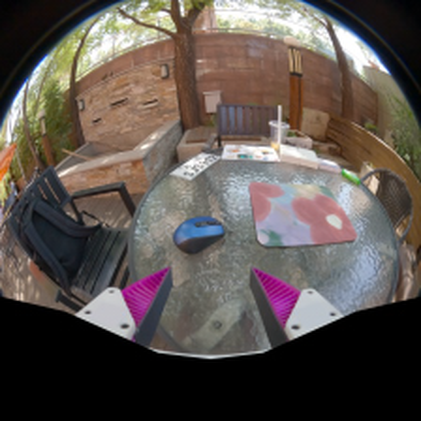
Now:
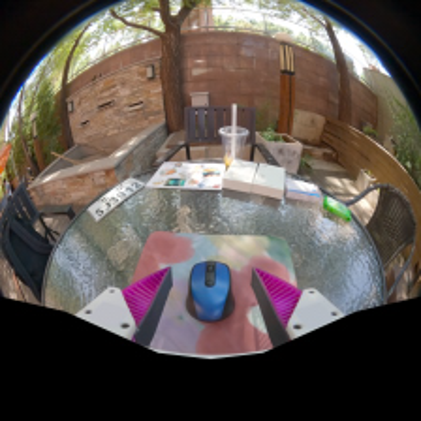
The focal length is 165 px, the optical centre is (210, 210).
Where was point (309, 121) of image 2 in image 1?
[314, 118]
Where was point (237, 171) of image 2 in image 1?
[287, 151]
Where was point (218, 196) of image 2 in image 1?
[279, 166]
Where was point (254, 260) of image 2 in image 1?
[317, 196]
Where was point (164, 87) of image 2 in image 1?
[178, 86]
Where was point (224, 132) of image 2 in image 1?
[273, 124]
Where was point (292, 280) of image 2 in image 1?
[339, 206]
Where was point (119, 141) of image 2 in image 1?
[133, 138]
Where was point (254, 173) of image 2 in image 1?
[297, 153]
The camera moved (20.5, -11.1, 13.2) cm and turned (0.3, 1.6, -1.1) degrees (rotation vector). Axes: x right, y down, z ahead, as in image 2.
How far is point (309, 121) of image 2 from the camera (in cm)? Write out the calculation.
Match in image 1: (314, 118)
Lens distortion: too large to triangulate
Estimated depth ≈ 250.5 cm
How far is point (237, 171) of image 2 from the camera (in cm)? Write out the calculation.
Match in image 1: (287, 151)
Lens distortion: too large to triangulate
Estimated depth ≈ 41.1 cm
